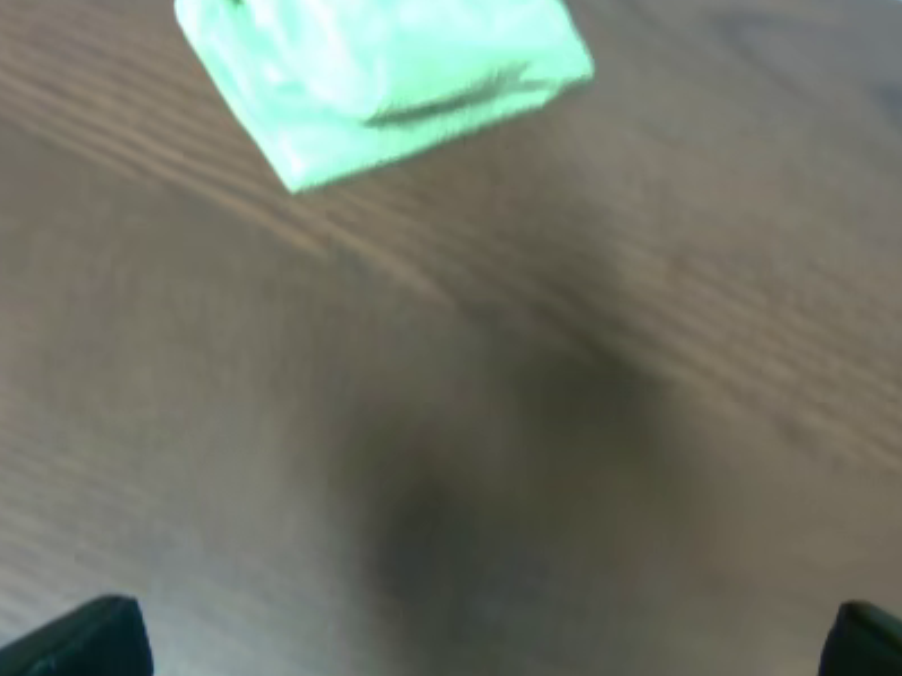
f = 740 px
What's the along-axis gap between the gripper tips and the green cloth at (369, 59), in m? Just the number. 0.270
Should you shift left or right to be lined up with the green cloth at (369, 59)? left
